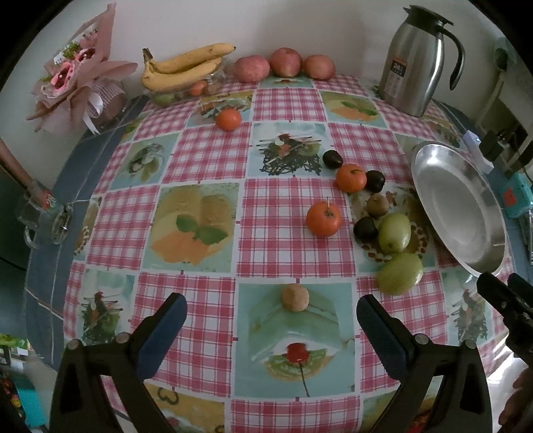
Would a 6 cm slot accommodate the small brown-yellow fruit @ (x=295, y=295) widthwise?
Yes

